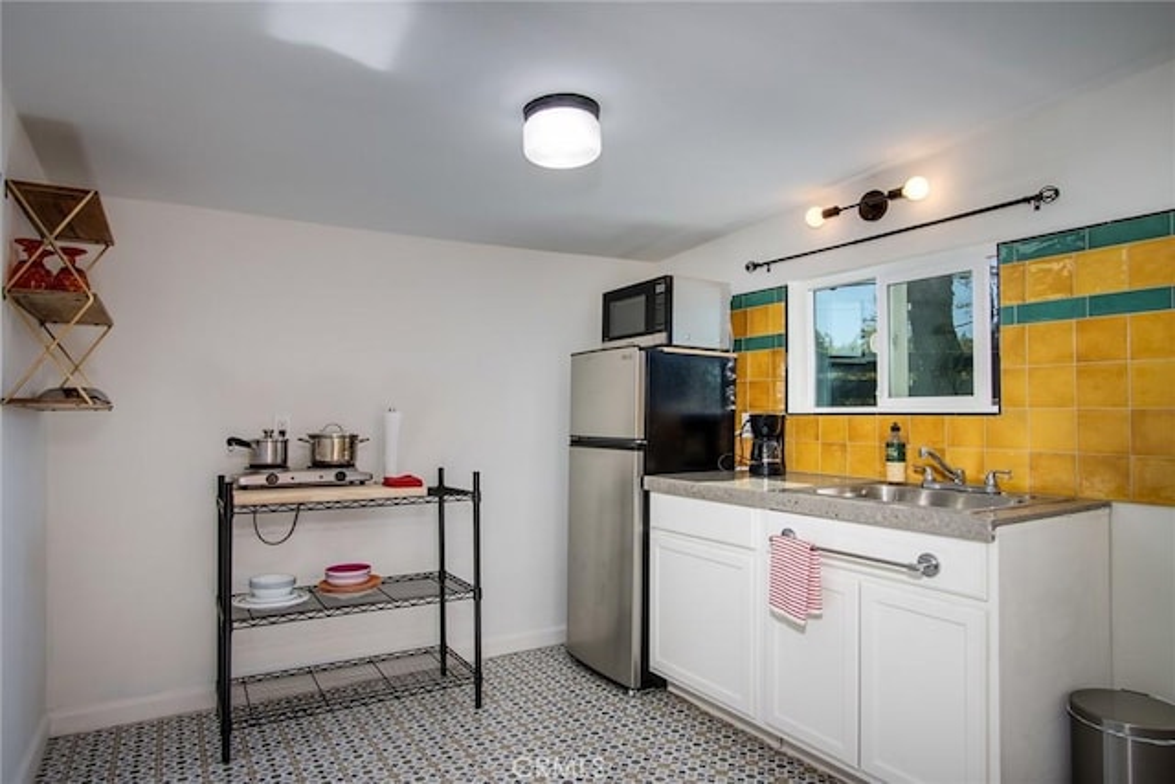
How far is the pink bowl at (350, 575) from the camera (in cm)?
307.8
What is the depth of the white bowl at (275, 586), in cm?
288.1
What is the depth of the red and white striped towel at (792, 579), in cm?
236.9
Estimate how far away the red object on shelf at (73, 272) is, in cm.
214.7
